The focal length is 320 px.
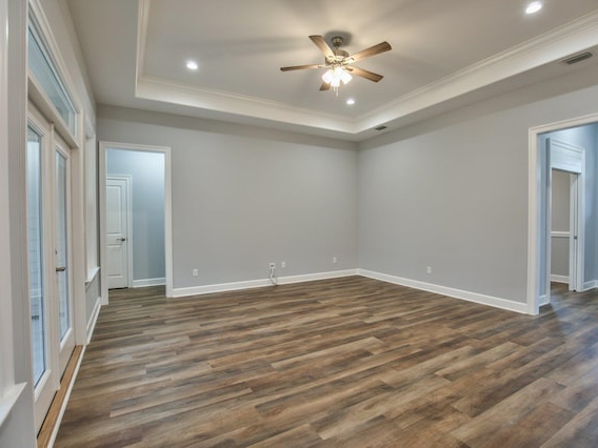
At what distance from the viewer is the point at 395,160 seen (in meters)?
6.09

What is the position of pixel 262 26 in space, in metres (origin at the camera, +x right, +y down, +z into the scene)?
(-0.37, -2.03, 3.28)

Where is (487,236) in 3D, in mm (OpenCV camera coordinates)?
(2764, 176, 4546)

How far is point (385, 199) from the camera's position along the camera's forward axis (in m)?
6.31

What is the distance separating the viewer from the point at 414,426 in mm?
1955

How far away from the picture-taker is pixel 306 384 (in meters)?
2.47

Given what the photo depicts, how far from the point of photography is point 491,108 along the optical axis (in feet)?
14.6

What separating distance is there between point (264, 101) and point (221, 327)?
144 inches

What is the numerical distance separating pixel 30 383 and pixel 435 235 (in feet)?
17.2

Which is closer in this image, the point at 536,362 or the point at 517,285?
the point at 536,362

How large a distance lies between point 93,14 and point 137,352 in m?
3.01

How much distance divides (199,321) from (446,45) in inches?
174

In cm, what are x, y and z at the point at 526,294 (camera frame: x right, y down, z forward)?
(301, 94, 409)

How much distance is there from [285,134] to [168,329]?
4049mm

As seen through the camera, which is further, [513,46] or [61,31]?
[513,46]

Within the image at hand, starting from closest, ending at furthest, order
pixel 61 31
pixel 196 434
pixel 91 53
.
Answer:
pixel 196 434
pixel 61 31
pixel 91 53

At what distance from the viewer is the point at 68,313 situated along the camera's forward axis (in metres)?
3.03

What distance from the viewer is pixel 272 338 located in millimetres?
3423

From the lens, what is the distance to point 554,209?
20.3ft

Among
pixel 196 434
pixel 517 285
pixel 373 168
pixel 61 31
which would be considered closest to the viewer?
pixel 196 434

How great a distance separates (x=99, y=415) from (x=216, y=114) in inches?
171

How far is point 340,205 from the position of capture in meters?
6.82

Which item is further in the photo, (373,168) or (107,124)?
(373,168)
